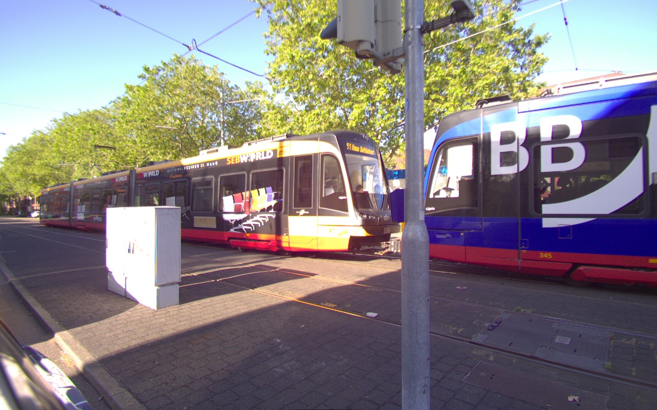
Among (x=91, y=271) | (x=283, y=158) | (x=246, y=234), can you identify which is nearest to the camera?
(x=91, y=271)

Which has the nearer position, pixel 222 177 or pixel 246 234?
pixel 246 234

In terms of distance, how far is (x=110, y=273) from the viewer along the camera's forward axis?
24.4ft

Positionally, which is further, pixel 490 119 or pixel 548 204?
pixel 490 119

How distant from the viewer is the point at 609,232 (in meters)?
5.32

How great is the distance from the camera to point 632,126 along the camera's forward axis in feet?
16.9

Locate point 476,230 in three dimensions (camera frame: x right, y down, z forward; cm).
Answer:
(292, 50, 653)

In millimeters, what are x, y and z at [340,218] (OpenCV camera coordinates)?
(411, 332, 8195)

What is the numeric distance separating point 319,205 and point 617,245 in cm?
563

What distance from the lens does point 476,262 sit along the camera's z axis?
6.56m

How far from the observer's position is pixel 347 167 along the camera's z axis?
10661 millimetres

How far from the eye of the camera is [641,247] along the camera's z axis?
202 inches

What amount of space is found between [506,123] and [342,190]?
399 centimetres

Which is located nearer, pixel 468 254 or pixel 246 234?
pixel 468 254

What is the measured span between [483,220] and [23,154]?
258 feet

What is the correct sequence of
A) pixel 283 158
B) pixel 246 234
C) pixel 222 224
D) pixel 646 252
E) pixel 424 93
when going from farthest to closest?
pixel 222 224 > pixel 246 234 > pixel 283 158 > pixel 646 252 > pixel 424 93

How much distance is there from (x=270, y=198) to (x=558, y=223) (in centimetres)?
673

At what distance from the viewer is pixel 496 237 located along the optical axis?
249 inches

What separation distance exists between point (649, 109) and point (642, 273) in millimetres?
2388

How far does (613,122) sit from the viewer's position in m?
5.32

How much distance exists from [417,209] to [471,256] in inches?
212

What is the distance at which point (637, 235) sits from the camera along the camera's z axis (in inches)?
203

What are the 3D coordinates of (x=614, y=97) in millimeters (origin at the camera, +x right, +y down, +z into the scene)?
(4567, -1630, 5365)
